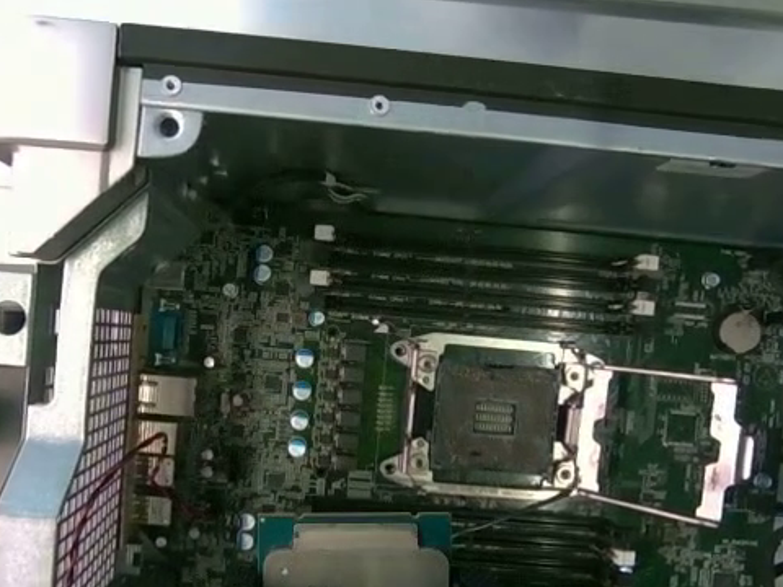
(1) Depth to the bare socket, please.
Solution: 0.306 meters
(2) Could you tell me whether the bare socket would fit into a gap 0.048 meters wide? Answer yes or no.
Solution: no
